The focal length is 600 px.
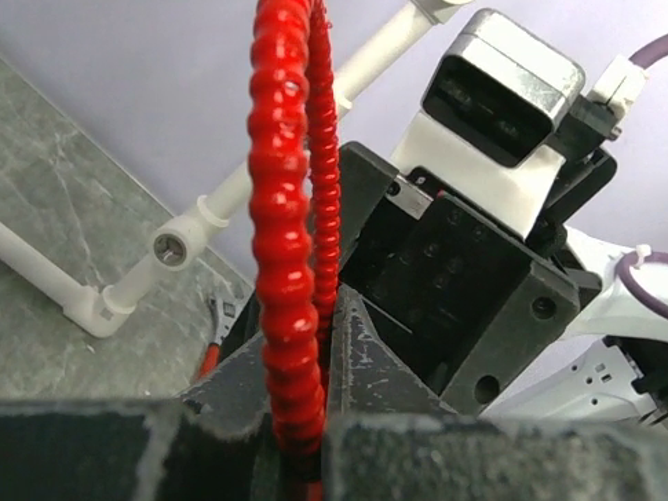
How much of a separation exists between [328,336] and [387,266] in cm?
10.9

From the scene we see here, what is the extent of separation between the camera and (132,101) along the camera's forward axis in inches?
31.30

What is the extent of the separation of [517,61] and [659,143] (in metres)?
0.662

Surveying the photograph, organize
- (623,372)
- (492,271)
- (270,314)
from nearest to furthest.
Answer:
(270,314), (492,271), (623,372)

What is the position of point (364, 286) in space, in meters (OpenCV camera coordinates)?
(0.011, 0.013, 0.220)

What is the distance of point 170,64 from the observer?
0.766 m

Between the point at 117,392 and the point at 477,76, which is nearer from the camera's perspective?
the point at 477,76

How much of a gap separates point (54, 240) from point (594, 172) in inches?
20.89

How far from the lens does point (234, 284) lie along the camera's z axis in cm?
78.8

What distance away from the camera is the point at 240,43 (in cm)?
73.9

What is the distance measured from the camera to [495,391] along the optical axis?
19.9 cm

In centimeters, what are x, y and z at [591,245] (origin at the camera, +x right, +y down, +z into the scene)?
(16.9, -0.3, 38.2)

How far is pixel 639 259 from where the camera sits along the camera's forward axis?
0.396 meters

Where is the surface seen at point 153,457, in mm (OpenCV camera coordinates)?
(-10, 11, 33)

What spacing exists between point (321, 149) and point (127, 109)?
76.0cm

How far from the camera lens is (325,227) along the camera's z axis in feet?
0.407

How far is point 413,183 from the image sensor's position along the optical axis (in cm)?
21.6

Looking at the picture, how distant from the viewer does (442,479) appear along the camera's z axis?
32mm

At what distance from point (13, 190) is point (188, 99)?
25.3 cm

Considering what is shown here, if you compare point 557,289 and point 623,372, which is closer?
point 557,289

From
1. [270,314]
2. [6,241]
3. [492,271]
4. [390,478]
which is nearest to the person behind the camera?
[390,478]

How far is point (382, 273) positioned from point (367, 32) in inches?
22.04
